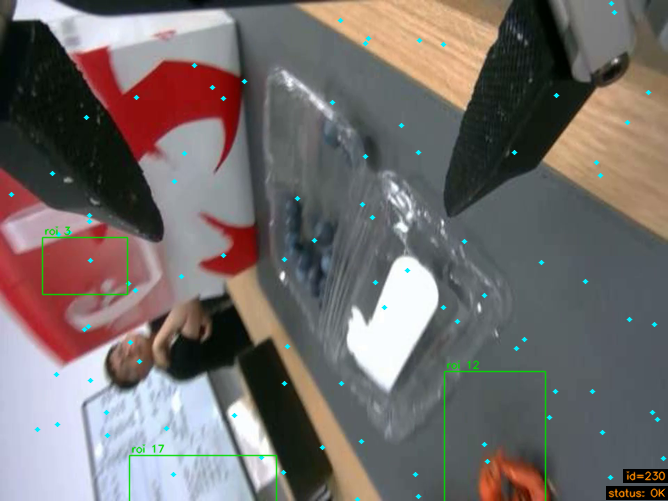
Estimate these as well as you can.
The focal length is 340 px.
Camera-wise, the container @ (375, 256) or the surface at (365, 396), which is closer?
container @ (375, 256)
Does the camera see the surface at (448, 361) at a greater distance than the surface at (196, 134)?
No
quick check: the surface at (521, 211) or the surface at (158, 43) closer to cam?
surface at (521, 211)
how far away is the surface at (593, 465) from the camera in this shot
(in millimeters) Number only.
171
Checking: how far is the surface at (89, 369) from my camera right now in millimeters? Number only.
2552
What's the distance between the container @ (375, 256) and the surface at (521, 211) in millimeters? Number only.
130
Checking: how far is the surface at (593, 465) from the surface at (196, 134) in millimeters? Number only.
406
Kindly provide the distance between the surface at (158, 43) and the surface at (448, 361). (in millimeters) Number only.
343
